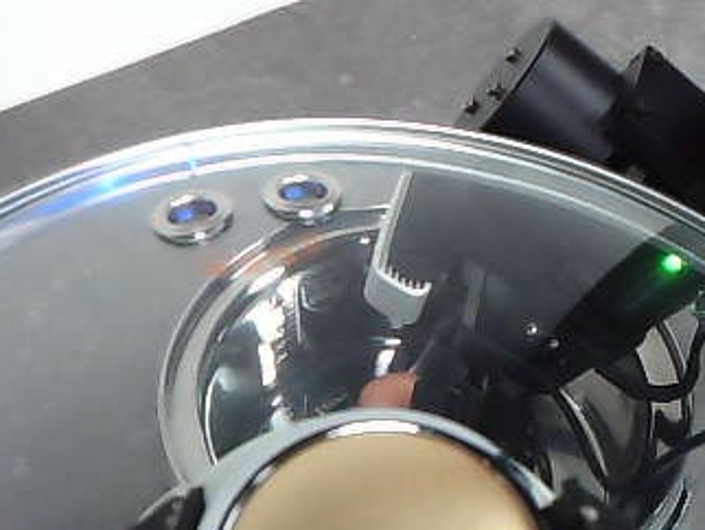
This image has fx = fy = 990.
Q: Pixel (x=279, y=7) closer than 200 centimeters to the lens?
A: Yes
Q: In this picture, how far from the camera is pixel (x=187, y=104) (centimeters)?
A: 83 centimeters
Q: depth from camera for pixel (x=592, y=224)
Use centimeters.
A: 21 centimeters
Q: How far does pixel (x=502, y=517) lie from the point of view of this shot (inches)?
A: 4 inches
